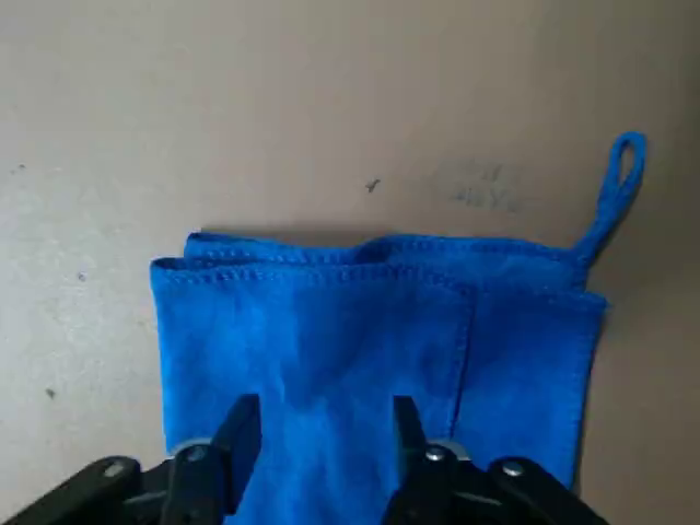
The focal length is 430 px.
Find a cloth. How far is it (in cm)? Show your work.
Location: (479, 328)
Edge pixels: (164, 409), (605, 307)
Span in the image = √((605 - 164)² + (409 - 307)²) = 453 px
Actual span ≈ 18.0 cm
Distance = focal length · actual span / span in the image = 430 · 18.0 / 453 = 17.1 cm
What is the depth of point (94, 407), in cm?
18.2
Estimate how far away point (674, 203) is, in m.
0.16
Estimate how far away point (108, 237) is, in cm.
16.4
